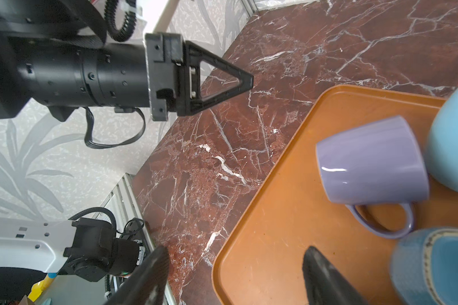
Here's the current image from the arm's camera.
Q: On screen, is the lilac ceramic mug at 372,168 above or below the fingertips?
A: The lilac ceramic mug at 372,168 appears above the fingertips in the camera image.
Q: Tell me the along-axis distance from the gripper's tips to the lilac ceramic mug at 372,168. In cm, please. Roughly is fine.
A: The lilac ceramic mug at 372,168 is 10 centimetres ahead.
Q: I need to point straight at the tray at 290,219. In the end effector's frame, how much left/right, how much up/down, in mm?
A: Move the gripper 89 millimetres right and 137 millimetres down.
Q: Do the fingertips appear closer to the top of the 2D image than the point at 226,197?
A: No.
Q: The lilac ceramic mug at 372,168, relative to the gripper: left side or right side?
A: Looks like right.
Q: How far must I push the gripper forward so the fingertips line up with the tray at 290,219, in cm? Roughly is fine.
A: About 15 centimetres along the axis.
